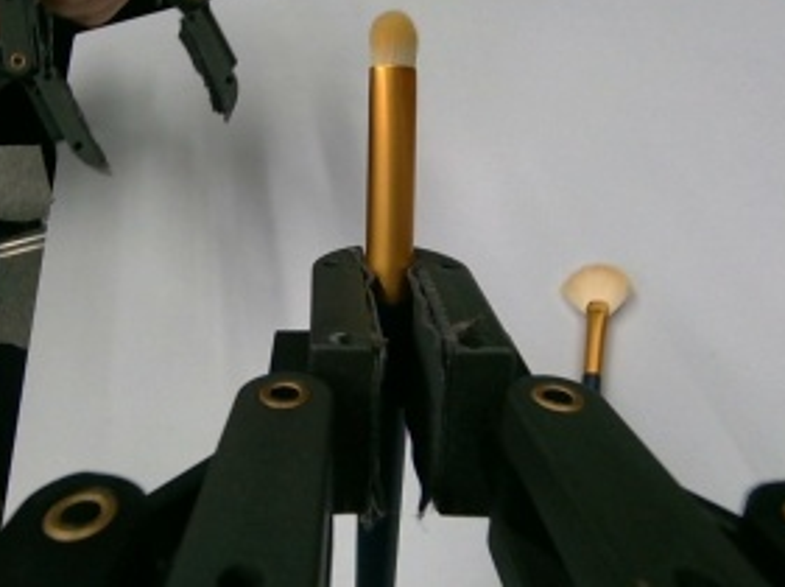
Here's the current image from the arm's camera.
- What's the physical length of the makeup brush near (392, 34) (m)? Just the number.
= 0.045
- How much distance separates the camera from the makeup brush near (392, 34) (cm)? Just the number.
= 9.2
